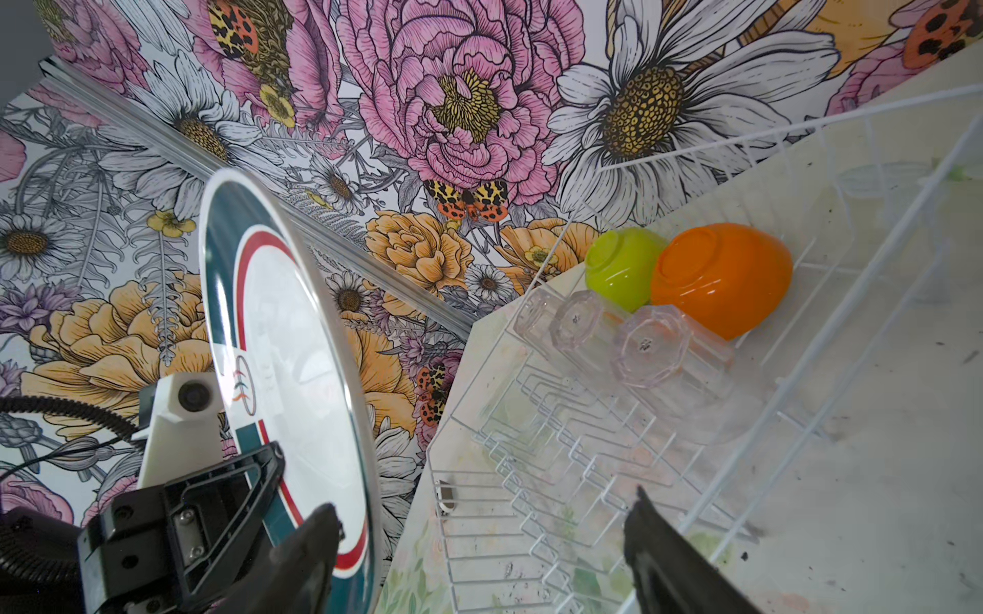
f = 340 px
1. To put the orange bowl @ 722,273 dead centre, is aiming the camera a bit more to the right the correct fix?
Yes.
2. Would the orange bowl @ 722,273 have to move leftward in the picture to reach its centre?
Yes.
